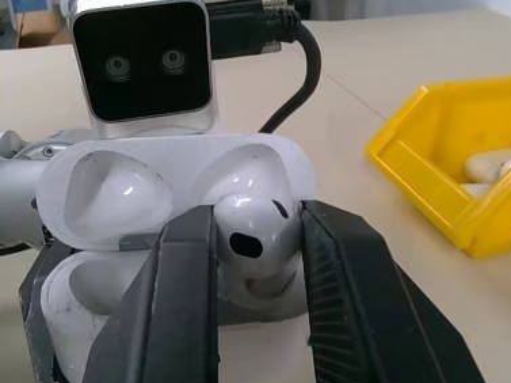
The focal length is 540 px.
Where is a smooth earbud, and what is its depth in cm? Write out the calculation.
Position in the image: (246, 236)
Endpoints: (257, 196), (257, 280)
Span in pixels = 280 − 196 = 84 px
Actual span ≈ 1.5 cm
Depth = focal length × actual span ÷ span in pixels = 540 × 1.5 ÷ 84 = 9.6 cm
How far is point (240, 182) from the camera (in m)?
0.104
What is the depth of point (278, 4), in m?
0.181
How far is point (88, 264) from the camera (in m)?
0.109
